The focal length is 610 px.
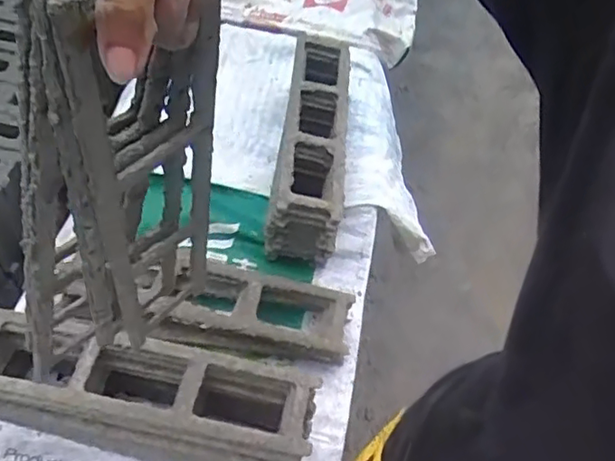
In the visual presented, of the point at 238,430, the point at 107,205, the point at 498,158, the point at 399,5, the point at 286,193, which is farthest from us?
the point at 498,158

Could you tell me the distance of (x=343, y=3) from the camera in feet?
4.179

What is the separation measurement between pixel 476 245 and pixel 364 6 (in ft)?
2.708

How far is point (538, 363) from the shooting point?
1.025ft

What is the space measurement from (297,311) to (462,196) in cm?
119.9

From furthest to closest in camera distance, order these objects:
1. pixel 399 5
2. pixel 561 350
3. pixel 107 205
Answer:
1. pixel 399 5
2. pixel 107 205
3. pixel 561 350

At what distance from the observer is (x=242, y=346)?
805mm

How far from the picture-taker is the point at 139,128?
0.357 metres

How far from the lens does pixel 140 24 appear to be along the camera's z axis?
0.237m

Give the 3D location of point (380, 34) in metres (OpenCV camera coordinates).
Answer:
(0.150, -0.403, 1.254)

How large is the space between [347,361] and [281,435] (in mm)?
217

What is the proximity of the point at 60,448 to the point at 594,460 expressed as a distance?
2.116 ft

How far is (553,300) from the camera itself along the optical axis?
31.4 cm

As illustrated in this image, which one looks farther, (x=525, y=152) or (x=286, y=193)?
(x=525, y=152)

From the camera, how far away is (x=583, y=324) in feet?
0.926

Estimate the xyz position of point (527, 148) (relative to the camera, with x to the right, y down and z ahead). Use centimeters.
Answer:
(74.8, -27.8, 206.7)

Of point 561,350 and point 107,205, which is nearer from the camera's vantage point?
point 561,350

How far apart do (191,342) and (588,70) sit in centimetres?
61.1

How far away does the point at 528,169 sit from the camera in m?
1.985

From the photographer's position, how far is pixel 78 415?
640 millimetres

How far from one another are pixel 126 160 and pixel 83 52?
0.349 feet

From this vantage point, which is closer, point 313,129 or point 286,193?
point 286,193

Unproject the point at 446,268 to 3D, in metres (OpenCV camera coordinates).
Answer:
(0.395, 0.109, 1.733)
